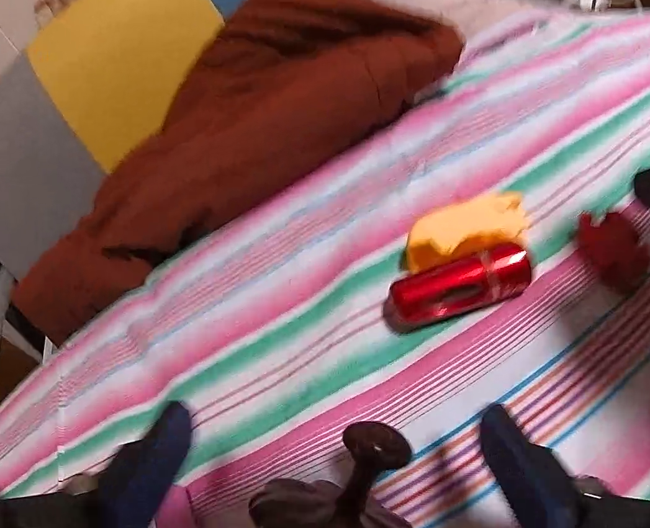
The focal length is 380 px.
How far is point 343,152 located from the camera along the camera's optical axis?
0.293 m

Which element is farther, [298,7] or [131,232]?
[298,7]

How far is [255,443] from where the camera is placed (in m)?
0.170

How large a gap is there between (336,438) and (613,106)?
1.020 feet

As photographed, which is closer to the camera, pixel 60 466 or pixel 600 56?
pixel 60 466

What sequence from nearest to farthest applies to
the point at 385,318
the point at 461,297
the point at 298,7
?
1. the point at 461,297
2. the point at 385,318
3. the point at 298,7

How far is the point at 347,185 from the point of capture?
0.265 meters

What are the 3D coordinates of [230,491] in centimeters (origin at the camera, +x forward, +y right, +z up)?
(15.7, -4.7, -11.0)

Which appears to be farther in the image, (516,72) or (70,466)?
(516,72)

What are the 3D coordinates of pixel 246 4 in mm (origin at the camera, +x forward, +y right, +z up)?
(389, -99, 327)

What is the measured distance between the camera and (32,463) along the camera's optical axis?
0.230m

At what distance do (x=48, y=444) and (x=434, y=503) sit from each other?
30.5cm

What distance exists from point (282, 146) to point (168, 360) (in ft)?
0.559

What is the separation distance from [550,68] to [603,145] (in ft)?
0.413

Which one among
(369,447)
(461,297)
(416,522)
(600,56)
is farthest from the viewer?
(600,56)

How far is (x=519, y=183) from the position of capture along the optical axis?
21.1 cm

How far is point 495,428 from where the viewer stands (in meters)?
0.089

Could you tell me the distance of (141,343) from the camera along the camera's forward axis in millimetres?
254

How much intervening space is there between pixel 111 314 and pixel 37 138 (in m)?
0.596

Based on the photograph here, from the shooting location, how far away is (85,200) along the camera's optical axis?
694mm

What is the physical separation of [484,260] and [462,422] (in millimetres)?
72

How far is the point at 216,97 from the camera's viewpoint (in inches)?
16.13

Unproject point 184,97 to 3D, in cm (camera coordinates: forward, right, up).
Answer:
(45.3, -18.7, 22.7)
